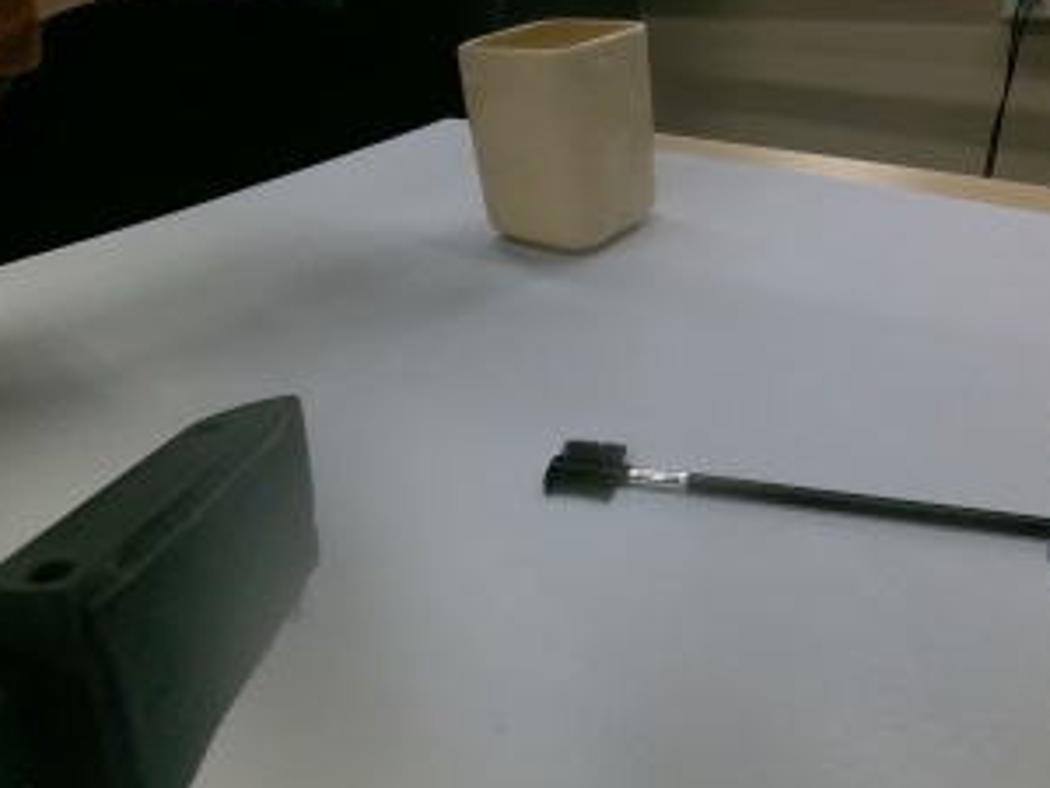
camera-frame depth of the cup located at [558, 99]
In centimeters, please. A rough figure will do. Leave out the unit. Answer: 38
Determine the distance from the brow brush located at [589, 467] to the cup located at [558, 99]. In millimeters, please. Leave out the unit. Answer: 201
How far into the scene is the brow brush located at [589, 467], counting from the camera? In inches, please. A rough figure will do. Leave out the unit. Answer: 10
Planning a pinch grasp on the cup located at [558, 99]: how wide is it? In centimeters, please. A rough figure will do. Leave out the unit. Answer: 10
